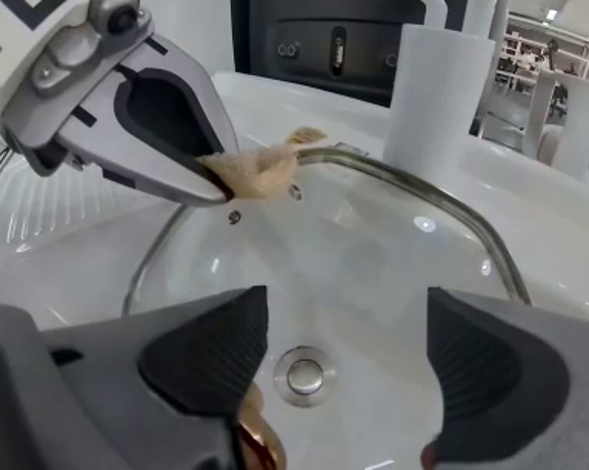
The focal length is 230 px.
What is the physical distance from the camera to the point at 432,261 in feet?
0.475

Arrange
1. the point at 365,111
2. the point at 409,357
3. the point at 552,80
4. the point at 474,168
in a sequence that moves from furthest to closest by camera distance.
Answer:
1. the point at 552,80
2. the point at 365,111
3. the point at 409,357
4. the point at 474,168

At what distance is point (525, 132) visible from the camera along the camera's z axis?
0.387 m

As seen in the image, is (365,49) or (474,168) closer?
(474,168)

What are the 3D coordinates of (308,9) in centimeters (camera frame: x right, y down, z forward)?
(0.3, -41.0, 30.3)

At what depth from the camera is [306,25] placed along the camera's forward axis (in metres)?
0.326

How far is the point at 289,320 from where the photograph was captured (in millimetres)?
271

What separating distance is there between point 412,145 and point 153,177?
152 mm

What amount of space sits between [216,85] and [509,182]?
48.6 centimetres

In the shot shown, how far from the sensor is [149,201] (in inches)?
10.04

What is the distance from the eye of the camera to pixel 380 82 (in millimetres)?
326

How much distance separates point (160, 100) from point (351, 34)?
35.5 centimetres

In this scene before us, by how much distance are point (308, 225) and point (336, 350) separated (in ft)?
0.448

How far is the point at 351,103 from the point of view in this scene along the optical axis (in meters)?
0.232

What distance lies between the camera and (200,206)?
14.8 centimetres

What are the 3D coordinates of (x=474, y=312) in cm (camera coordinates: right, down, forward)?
(5.3, 2.7, 5.9)

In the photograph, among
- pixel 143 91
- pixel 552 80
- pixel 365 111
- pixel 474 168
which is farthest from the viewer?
pixel 552 80

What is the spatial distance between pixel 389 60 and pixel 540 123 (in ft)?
1.628

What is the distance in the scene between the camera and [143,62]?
107 millimetres

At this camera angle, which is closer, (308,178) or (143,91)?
(143,91)

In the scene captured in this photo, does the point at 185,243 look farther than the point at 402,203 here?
Yes

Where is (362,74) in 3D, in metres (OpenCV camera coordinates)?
(0.113, -0.285, 0.334)

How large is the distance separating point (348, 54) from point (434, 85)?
339 mm
